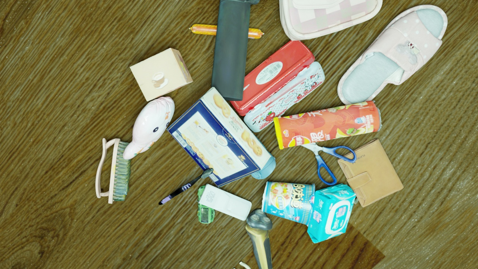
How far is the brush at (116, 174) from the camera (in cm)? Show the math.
Edge pixels: (117, 138), (109, 203)
Physical size across the view ~ 15.1 cm
Size in the image = sqrt((117 - 109)**2 + (203 - 138)**2) = 65 px
Focal length ~ 340 px
Depth = focal length * physical size / size in the image = 340 * 15.1 / 65 = 79.0 cm
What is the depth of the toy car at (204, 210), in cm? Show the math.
Edge pixels: (205, 185), (205, 223)
Physical size across the view ~ 9.0 cm
Size in the image = 223 - 185 = 38 px
Depth = focal length * physical size / size in the image = 340 * 9.0 / 38 = 80.5 cm
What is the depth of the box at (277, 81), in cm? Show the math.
Edge pixels: (239, 113), (313, 56)
Physical size across the view ~ 20.8 cm
Size in the image = sqrt((313 - 239)**2 + (113 - 56)**2) = 93 px
Depth = focal length * physical size / size in the image = 340 * 20.8 / 93 = 76.0 cm
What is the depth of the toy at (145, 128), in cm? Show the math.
Edge pixels: (166, 96), (131, 159)
Physical size across the view ~ 15.6 cm
Size in the image = sqrt((166 - 131)**2 + (159 - 96)**2) = 72 px
Depth = focal length * physical size / size in the image = 340 * 15.6 / 72 = 73.7 cm
